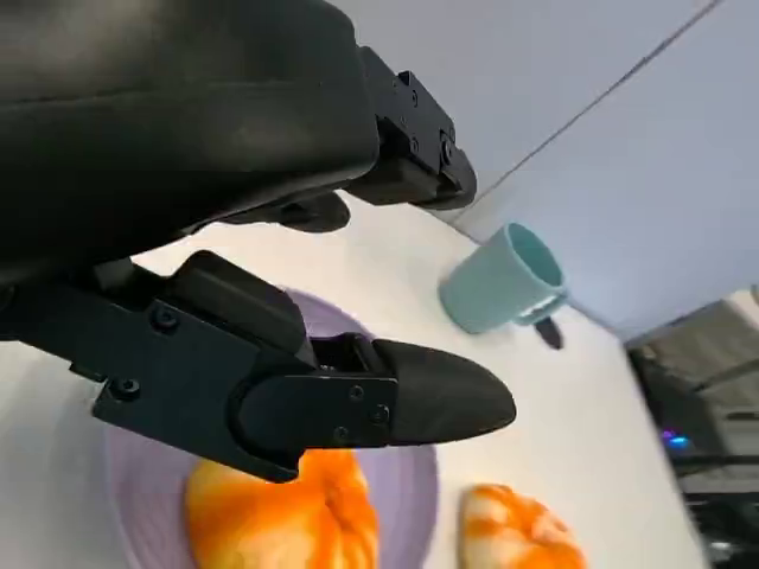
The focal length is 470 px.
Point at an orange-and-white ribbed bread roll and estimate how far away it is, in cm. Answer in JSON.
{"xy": [312, 522], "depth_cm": 21.2}
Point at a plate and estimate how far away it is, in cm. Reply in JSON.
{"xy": [148, 471], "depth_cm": 22.0}
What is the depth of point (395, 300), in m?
0.43
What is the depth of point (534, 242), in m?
0.45
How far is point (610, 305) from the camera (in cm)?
67.6
